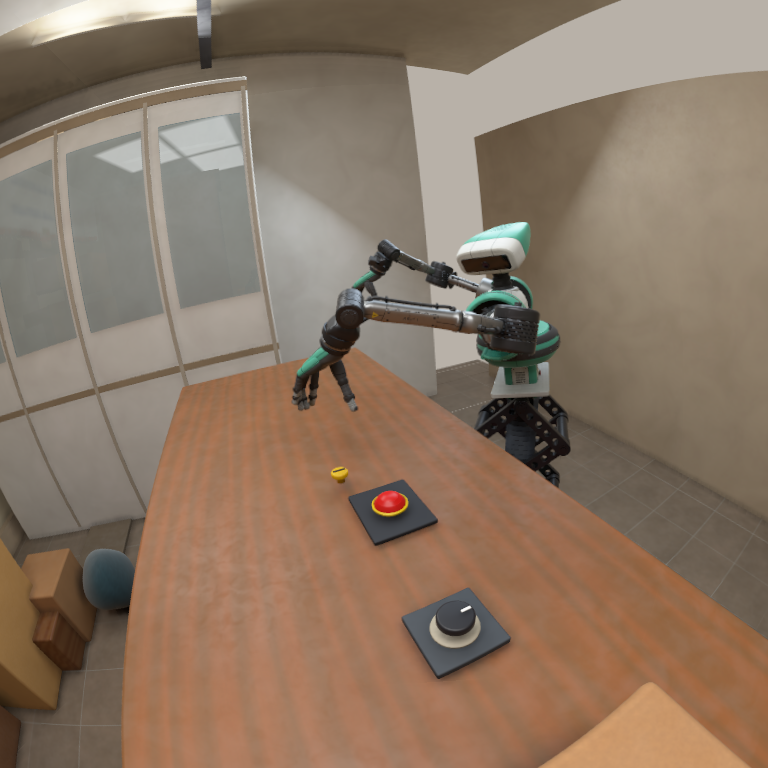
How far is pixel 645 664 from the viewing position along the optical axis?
31.1cm

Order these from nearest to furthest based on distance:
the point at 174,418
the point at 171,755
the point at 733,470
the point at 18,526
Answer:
the point at 171,755 → the point at 174,418 → the point at 733,470 → the point at 18,526

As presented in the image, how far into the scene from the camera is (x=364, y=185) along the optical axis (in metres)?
2.71

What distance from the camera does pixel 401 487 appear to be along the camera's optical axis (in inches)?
29.52

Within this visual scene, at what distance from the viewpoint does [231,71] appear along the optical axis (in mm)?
2011

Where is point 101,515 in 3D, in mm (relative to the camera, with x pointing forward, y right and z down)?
(1963, -1895, 882)

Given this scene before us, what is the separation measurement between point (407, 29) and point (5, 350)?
11.257 ft

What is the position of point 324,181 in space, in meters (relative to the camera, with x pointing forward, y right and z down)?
(2.585, -0.450, -1.531)

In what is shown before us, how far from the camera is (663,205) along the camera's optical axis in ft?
5.36

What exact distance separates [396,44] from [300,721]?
360.9 centimetres

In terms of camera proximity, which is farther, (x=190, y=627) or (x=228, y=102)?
(x=228, y=102)

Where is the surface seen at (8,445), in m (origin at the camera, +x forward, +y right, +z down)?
(1.574, -2.405, 0.394)

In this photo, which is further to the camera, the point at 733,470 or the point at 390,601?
the point at 733,470

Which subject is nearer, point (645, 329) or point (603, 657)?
point (603, 657)

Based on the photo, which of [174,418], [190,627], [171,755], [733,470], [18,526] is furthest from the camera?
[18,526]

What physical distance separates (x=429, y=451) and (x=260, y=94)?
283.9 centimetres

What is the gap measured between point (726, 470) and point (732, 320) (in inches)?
34.78

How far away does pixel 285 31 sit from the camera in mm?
1781

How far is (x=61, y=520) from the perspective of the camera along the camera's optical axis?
1842mm

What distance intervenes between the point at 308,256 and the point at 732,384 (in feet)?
9.70

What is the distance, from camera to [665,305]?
1.84 m

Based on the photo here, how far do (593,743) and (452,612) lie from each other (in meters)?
0.28

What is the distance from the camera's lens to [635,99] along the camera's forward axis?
1486 mm
